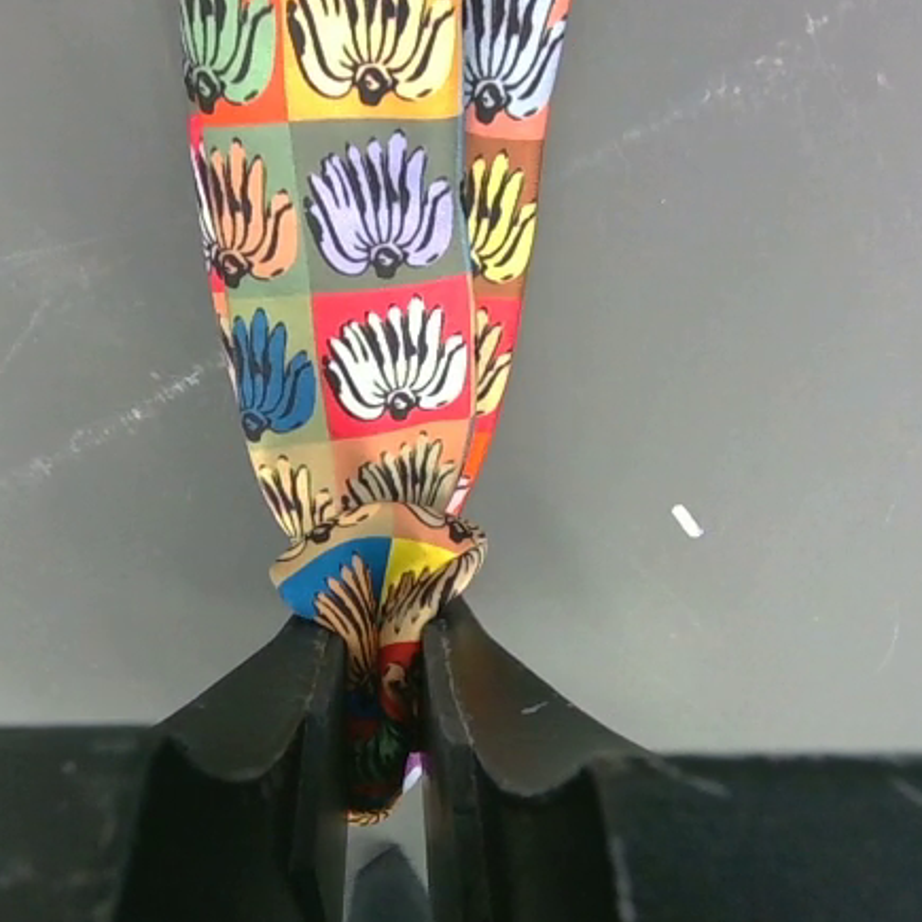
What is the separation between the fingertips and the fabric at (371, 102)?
Close to 82 millimetres.
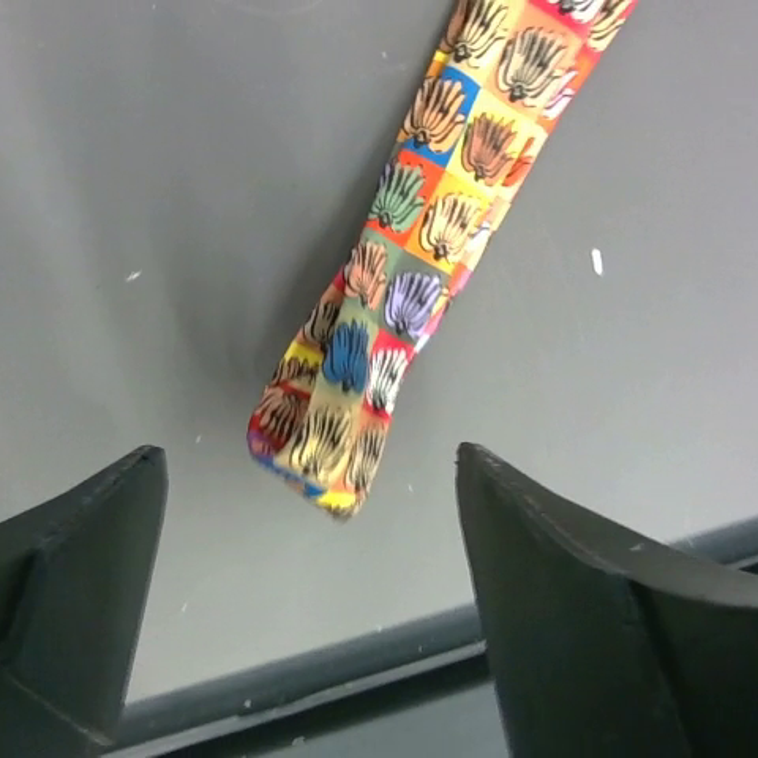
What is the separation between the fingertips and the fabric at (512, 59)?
Close to 118 millimetres.
